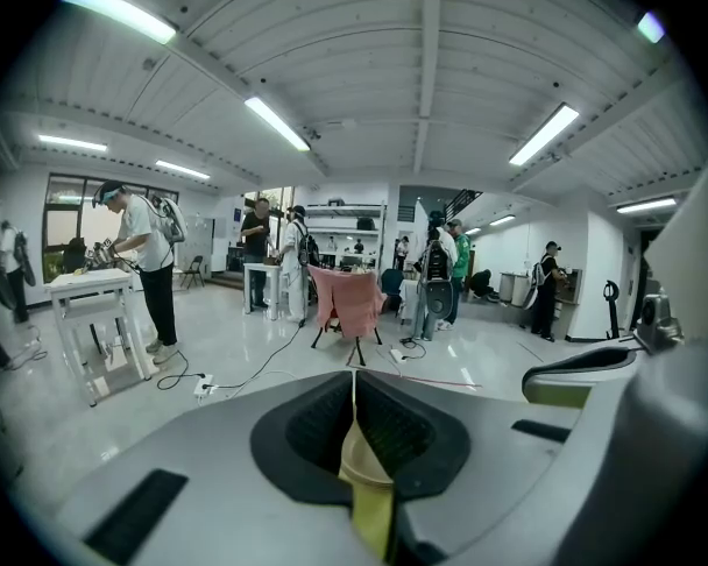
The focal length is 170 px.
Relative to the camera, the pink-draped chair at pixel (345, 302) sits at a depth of 5 ft.
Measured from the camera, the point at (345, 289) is 5 ft away.
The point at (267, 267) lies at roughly 8 ft from the camera.
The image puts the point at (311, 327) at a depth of 7 ft.
